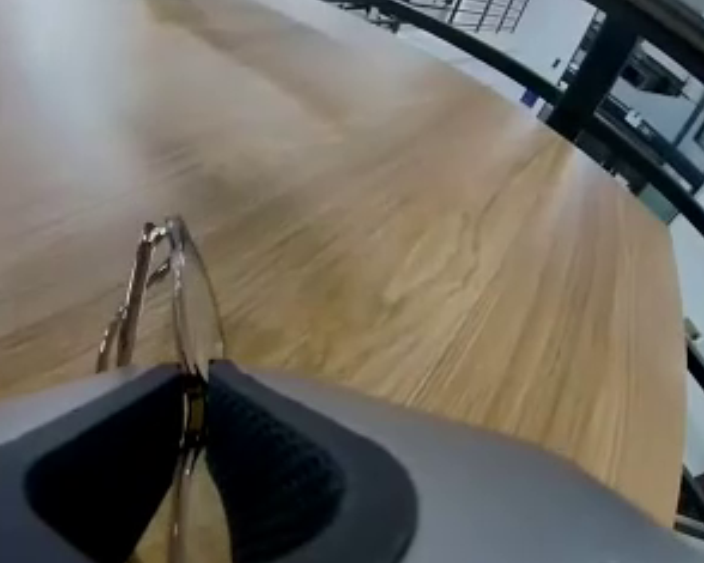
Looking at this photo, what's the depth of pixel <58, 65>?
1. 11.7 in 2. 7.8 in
2.
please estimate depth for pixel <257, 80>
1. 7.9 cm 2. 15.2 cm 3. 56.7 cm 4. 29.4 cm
4.
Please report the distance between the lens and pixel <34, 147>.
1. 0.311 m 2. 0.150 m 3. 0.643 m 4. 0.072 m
2.
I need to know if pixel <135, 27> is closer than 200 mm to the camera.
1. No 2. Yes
1.
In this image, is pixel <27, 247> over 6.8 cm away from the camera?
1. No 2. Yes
2.
